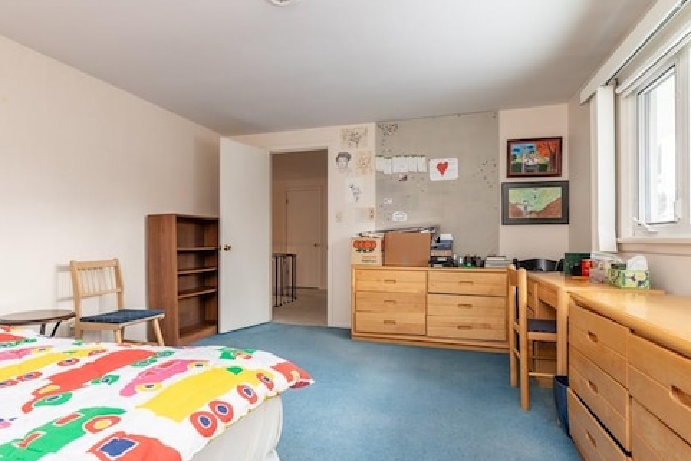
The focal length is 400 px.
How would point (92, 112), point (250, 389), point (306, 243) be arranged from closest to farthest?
point (250, 389) → point (92, 112) → point (306, 243)

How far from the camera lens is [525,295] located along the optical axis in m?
2.39

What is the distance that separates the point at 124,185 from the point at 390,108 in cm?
247

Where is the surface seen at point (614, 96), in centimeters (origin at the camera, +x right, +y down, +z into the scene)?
(177, -89, 283)

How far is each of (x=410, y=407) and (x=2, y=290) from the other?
2.54m

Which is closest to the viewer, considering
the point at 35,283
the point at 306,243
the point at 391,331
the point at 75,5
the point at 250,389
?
the point at 250,389

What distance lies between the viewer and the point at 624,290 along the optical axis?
2.12 metres

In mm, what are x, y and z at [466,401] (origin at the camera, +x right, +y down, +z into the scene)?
(715, 1031, 2470)

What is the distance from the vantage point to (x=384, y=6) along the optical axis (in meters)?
2.12

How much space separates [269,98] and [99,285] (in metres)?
2.06

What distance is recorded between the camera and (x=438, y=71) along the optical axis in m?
2.98

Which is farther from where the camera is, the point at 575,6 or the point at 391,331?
the point at 391,331

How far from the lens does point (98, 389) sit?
1.01 meters

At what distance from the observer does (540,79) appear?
3207mm

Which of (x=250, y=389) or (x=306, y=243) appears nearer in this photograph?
(x=250, y=389)

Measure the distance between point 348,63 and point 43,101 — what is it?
6.84 ft

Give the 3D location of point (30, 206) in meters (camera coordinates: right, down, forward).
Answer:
(-2.06, -0.16, 2.45)

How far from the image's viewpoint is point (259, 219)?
445 centimetres

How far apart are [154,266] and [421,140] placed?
9.42ft

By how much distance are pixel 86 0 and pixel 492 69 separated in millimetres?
2584

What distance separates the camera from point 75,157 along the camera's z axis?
2.78 metres

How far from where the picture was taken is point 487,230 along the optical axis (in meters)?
4.01

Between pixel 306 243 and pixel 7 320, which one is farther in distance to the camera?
pixel 306 243
